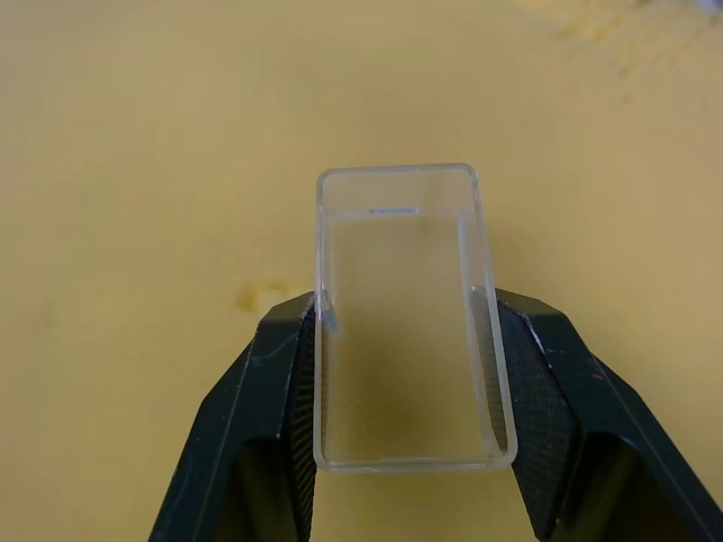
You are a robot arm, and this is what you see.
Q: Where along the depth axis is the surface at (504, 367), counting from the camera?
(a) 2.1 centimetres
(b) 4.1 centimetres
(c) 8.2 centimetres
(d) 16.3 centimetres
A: c
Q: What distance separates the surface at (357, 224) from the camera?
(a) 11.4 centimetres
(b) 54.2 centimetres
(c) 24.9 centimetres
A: a
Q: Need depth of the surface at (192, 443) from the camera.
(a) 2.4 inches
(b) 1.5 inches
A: a
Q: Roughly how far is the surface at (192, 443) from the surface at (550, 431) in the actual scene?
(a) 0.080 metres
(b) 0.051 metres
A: b
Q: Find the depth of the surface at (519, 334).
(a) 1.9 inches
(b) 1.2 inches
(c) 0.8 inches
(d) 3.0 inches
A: d
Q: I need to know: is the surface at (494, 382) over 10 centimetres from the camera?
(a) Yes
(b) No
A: b
